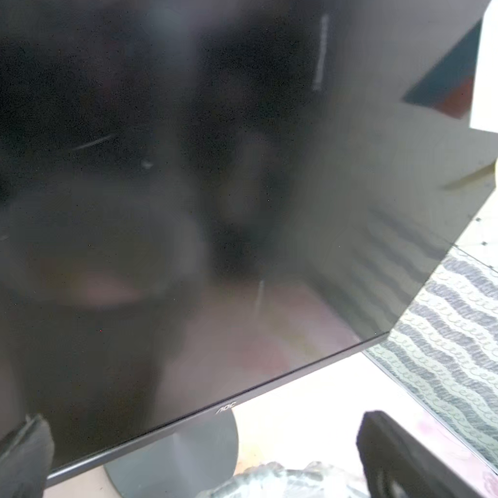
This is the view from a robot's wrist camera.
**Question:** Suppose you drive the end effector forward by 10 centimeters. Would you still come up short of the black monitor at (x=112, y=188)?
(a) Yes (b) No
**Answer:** (b) No

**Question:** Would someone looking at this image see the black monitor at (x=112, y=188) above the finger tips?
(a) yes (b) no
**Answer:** (a) yes

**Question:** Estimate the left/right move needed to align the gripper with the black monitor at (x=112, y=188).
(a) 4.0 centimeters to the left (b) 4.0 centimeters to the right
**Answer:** (a) 4.0 centimeters to the left

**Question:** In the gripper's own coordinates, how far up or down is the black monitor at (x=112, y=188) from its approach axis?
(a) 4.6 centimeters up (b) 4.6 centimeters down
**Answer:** (a) 4.6 centimeters up

